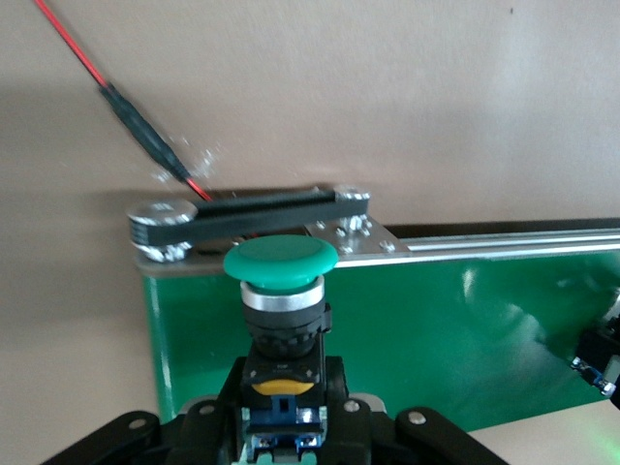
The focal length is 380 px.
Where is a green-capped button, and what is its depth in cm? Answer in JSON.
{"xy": [272, 262], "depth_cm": 11.4}
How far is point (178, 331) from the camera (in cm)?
17.7
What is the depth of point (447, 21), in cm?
22.2
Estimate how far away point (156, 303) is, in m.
0.170
